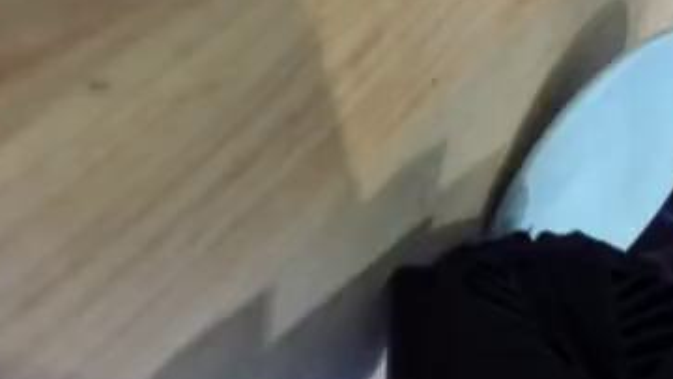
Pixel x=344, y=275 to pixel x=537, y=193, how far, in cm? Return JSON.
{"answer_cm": 9.2}
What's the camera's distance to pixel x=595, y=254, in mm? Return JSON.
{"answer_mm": 156}
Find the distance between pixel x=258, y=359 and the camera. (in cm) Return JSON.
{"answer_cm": 11.7}
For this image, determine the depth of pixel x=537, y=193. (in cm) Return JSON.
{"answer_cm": 20.1}
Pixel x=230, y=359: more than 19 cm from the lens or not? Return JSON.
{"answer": false}
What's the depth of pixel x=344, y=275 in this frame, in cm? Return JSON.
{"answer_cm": 13.2}
